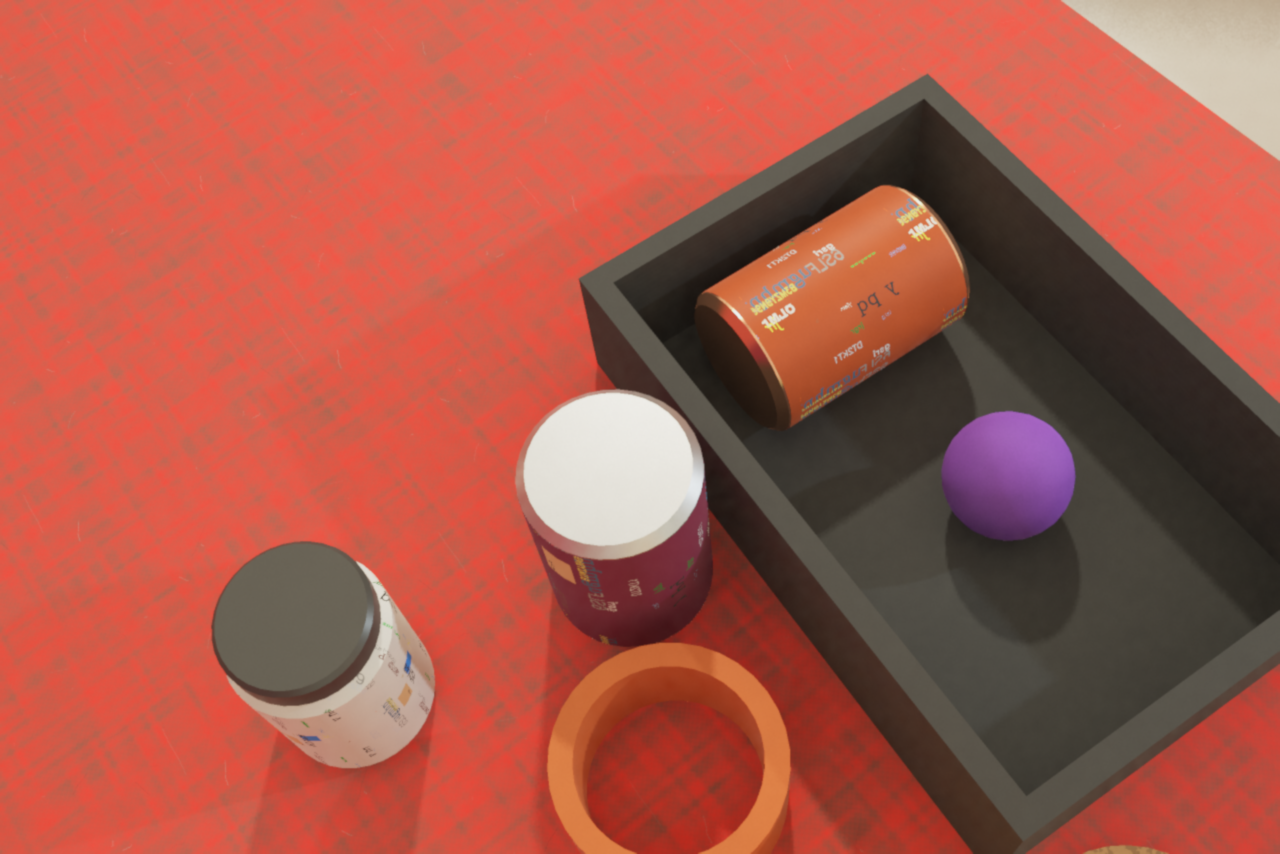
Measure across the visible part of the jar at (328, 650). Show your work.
Physical size: about 6.5 cm
Endpoints: (263, 716), (386, 593)
Apparent size = sqrt((386 - 263)^2 + (716 - 593)^2) = 174 px
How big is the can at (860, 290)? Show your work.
Physical size: about 12.5 cm
Endpoints: (718, 376), (951, 236)
Apparent size = sqrt((951 - 718)^2 + (376 - 236)^2) = 272 px
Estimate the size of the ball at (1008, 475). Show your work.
Physical size: about 5.5 cm
Endpoints: (962, 429), (1054, 521)
Apparent size = sqrt((1054 - 962)^2 + (521 - 429)^2) = 130 px
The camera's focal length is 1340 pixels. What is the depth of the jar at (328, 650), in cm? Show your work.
Distance from the camera = focal length * physical size / apparent size = 1340 * 6.5 / 174 = 50.1 cm
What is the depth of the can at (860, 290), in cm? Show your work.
Distance from the camera = focal length * physical size / apparent size = 1340 * 12.5 / 272 = 61.6 cm
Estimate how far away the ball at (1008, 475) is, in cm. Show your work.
Distance from the camera = focal length * physical size / apparent size = 1340 * 5.5 / 130 = 56.7 cm
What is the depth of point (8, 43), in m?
0.816
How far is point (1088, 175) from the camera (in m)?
0.702
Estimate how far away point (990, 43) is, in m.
0.750
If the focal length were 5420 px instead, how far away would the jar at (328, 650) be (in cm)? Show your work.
Distance from the camera = focal length * physical size / apparent size = 5420 * 6.5 / 174 = 202.5 cm
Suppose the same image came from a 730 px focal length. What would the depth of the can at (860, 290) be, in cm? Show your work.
Distance from the camera = focal length * physical size / apparent size = 730 * 12.5 / 272 = 33.5 cm
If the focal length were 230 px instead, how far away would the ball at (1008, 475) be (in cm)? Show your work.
Distance from the camera = focal length * physical size / apparent size = 230 * 5.5 / 130 = 9.7 cm
